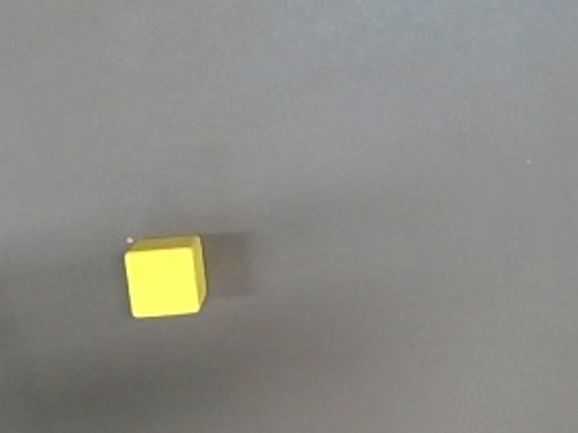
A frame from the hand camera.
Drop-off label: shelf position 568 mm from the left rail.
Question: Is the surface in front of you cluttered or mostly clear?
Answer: It is mostly clear, with just one object on it.

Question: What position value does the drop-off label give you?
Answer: The label gives a position of 568 mm from the left rail.

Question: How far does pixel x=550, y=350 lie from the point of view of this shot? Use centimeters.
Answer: 61.3 centimeters

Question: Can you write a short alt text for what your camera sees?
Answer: A single yellow cube sits on a plain grey surface.

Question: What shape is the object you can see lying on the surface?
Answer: A cube with slightly rounded edges.

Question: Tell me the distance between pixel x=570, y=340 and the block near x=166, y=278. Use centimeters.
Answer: 31.6 centimeters

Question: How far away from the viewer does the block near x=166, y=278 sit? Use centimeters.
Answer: 56.3 centimeters

